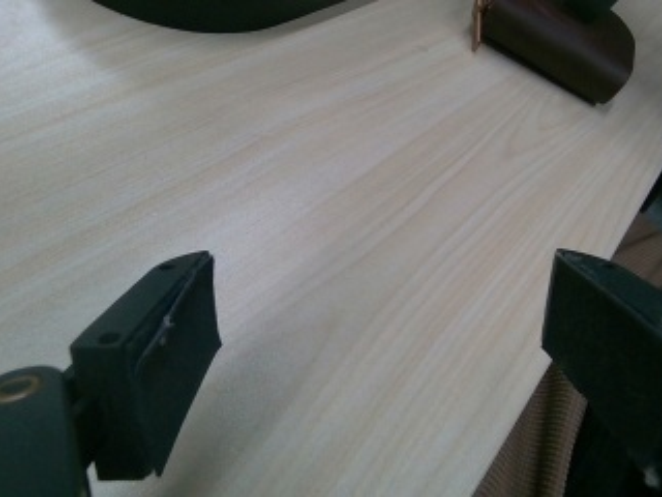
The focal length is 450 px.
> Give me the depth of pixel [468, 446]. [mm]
149 millimetres.
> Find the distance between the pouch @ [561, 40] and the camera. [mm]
264 millimetres.
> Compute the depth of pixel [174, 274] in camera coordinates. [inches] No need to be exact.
3 inches.
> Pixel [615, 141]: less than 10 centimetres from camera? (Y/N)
N.
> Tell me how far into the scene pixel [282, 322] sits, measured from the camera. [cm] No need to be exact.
15 centimetres.
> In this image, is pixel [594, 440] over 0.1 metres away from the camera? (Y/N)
Y.
